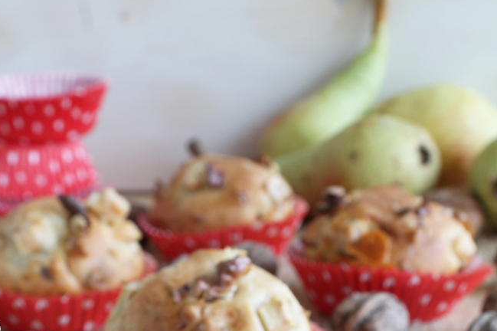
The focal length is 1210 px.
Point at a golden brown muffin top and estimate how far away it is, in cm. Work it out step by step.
Position in the image: (206, 314)
Opposite edges: (106, 321), (303, 309)
Apparent size = sqrt((303 - 106)^2 + (321 - 309)^2) = 197 px
Real size: about 5.9 cm
Depth = focal length * real size / apparent size = 1210 * 5.9 / 197 = 36.2 cm
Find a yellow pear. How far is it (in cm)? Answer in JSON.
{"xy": [335, 94], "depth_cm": 60.1}
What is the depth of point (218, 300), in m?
0.360
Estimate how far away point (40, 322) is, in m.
0.433
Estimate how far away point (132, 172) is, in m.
0.652
